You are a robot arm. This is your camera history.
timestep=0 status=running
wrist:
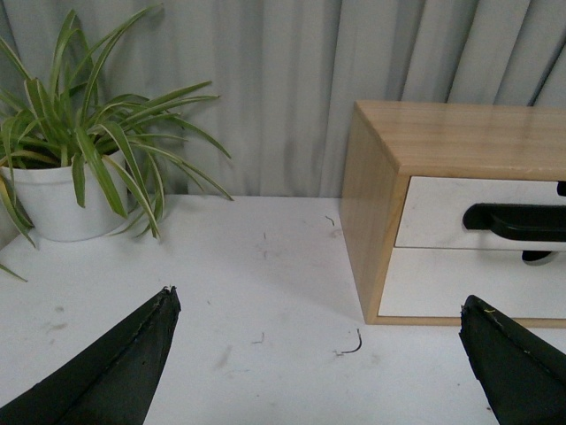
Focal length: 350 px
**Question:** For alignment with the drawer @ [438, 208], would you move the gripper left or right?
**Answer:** Right.

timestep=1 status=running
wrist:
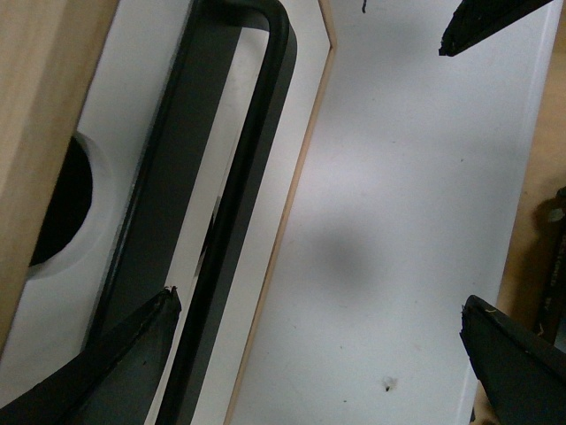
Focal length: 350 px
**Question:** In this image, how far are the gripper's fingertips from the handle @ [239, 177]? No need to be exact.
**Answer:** Around 0.04 m.

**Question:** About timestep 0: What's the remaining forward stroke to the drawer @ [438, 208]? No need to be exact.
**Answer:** Around 0.22 m.

